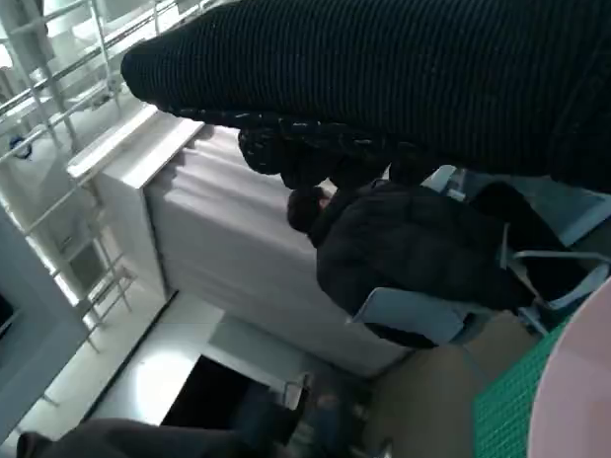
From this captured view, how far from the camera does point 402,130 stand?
6.6 cm

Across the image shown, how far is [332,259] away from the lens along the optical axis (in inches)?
42.39

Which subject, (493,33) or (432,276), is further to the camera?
(432,276)

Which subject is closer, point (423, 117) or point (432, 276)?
point (423, 117)

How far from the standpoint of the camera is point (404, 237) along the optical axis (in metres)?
1.018

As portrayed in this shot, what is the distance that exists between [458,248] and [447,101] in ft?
3.349

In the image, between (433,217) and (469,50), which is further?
(433,217)

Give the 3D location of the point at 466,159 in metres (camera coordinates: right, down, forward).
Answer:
(0.027, -0.011, 0.065)

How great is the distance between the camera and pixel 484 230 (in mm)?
1081

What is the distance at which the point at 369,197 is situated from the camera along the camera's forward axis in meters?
1.113

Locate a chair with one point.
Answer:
(416, 315)

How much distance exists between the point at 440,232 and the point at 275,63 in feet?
3.378

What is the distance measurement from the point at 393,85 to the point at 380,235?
3.240 feet

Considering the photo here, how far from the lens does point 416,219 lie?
3.451 feet

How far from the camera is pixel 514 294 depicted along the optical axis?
1.026 metres

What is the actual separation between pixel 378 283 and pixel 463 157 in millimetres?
963

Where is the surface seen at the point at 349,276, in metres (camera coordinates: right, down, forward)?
(0.116, 0.125, 1.037)

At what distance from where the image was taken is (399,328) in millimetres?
1071
